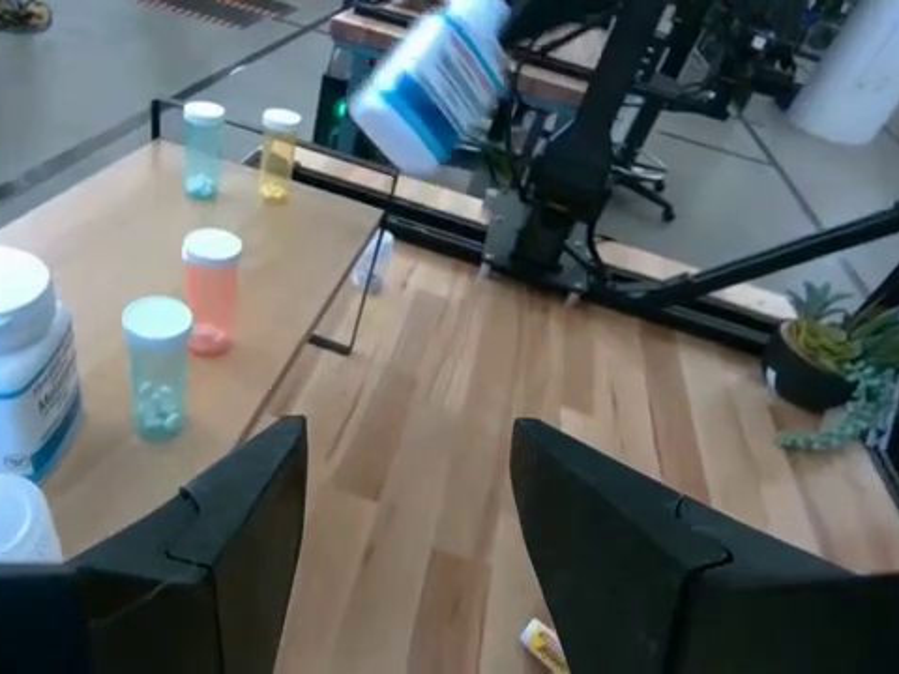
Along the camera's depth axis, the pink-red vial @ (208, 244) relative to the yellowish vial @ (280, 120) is closer.
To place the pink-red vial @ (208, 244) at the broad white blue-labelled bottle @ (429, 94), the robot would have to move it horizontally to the right in the image.
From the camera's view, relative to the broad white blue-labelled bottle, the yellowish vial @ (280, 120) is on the left.
